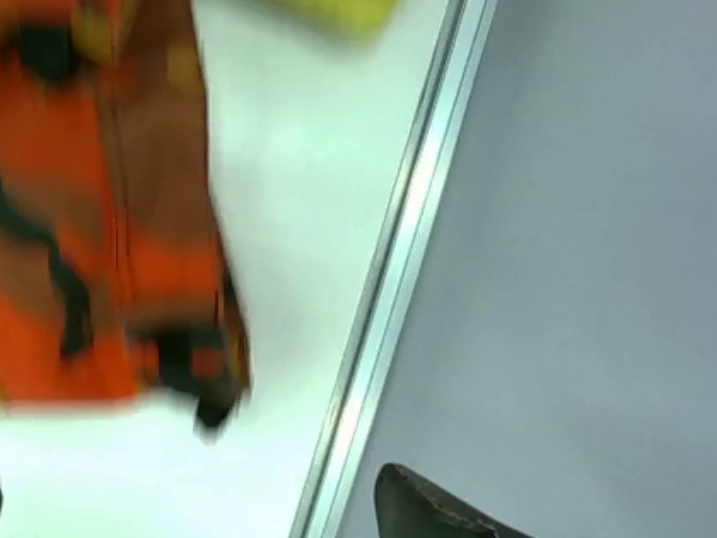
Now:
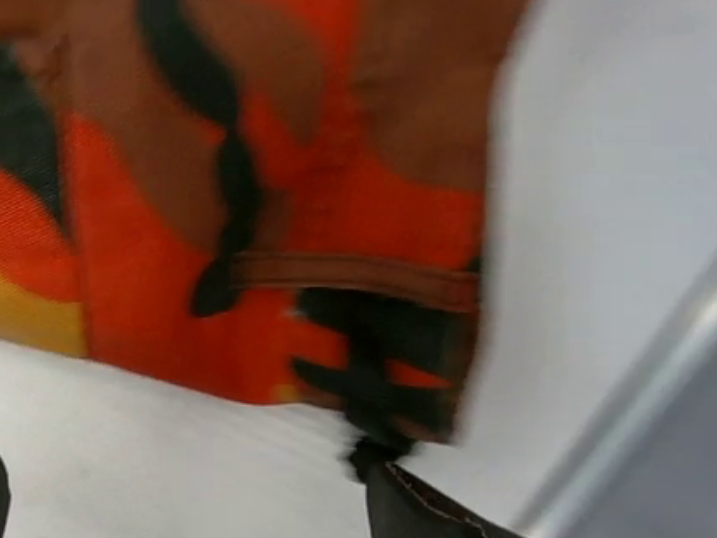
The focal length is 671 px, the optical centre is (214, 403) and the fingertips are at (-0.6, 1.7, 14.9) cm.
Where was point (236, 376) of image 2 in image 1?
[105, 391]
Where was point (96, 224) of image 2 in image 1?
out of view
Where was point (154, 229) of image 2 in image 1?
[26, 319]
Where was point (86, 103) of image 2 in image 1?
out of view
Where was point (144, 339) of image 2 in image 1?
[38, 384]
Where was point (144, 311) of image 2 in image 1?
[33, 369]
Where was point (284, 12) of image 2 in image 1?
[66, 181]
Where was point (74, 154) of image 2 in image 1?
out of view
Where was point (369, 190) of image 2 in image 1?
[150, 261]
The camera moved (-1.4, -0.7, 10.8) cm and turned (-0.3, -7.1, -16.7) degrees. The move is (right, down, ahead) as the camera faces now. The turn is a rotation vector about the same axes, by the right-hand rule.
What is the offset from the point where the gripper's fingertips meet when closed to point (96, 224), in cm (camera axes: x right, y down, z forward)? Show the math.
Match in image 1: out of view, so can't triangulate
Depth ≈ 16.0 cm
Right of the camera = (x − centre x) × depth ÷ focal length = (96 − 214) × 16.0 ÷ 671 = -2.8 cm
Down from the camera = (y − centre y) × depth ÷ focal length = (224 − 403) × 16.0 ÷ 671 = -4.3 cm
From the fingertips = (right, down, depth) − fingertips = (-2.8, -4.3, 16.0) − (-0.6, 1.7, 14.9) = (-2.2, -6.0, 1.1) cm
Between the fingers? no
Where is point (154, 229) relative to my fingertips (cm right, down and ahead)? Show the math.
Match in image 1: (26, 319)
Lens distortion: small
Corrected for the turn = (26, 319) rotated by (0.3, 7.1, 16.7) degrees = (143, 280)
Shift in y = 280 − 229 = 51 px
Pixels from centre = 280 − 403 = -123 px
Depth = (focal length × move down − pixels from centre × move ahead) ÷ shift = (671 × (-0.7) − (-123) × 10.8) ÷ 51 = (-469.7 − (-1328.4)) ÷ 51 = 858.7 ÷ 51 = 16.8 cm
Right of the camera = (x − centre x) × depth ÷ focal length = (154 − 214) × 16.8 ÷ 671 = -1.5 cm
Down from the camera = (y − centre y) × depth ÷ focal length = (229 − 403) × 16.8 ÷ 671 = -4.4 cm
From the fingertips = (right, down, depth) − fingertips = (-1.5, -4.4, 16.8) − (-0.6, 1.7, 14.9) = (-0.9, -6.1, 1.9) cm
Between the fingers? no
